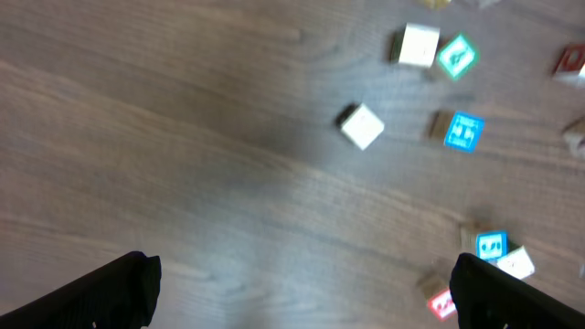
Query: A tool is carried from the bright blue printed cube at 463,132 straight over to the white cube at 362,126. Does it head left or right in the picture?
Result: left
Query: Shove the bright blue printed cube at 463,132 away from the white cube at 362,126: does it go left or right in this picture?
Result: right
